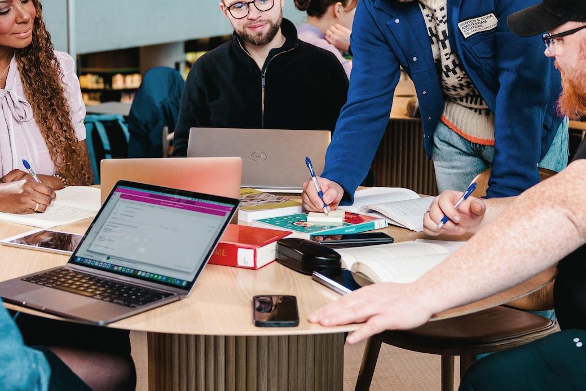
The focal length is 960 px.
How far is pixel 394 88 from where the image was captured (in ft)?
9.16

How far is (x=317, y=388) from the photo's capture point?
77.6 inches

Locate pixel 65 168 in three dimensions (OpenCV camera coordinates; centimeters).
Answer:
(-65, -8, 273)

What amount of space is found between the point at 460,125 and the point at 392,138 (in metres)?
2.69

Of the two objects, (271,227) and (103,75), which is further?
(103,75)

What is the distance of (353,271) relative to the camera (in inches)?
70.3

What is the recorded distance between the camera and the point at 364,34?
2764mm

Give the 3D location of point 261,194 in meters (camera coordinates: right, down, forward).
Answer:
(-0.08, 0.00, 2.49)

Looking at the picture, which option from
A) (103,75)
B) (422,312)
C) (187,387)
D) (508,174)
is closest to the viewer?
(422,312)

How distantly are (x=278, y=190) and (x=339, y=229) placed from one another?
479mm

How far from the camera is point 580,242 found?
1.61m

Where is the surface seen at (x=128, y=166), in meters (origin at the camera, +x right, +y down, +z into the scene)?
(-0.34, -0.06, 1.98)

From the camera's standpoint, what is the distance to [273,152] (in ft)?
8.36

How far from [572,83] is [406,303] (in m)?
0.59

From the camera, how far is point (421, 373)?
3431 millimetres

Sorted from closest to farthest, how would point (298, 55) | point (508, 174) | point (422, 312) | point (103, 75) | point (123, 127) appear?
point (422, 312)
point (508, 174)
point (298, 55)
point (123, 127)
point (103, 75)

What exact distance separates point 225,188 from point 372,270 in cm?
43

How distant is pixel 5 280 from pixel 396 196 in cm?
114

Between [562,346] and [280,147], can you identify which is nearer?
[562,346]

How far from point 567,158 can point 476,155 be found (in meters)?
0.35

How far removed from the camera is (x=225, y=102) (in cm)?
315

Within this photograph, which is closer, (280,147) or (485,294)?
(485,294)

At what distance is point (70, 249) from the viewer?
1.93m
